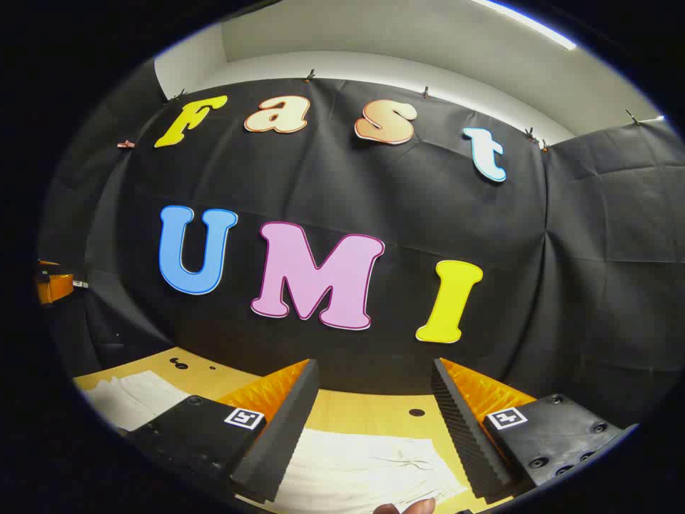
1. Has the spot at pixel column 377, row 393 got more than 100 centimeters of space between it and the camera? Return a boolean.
False
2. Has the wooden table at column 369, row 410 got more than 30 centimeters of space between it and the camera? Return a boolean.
True
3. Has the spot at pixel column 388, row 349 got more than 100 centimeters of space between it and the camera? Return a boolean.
False
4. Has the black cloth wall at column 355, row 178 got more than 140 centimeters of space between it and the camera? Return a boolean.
False
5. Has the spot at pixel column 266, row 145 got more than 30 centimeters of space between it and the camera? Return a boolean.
True
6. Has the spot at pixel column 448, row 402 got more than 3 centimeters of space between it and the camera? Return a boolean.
True
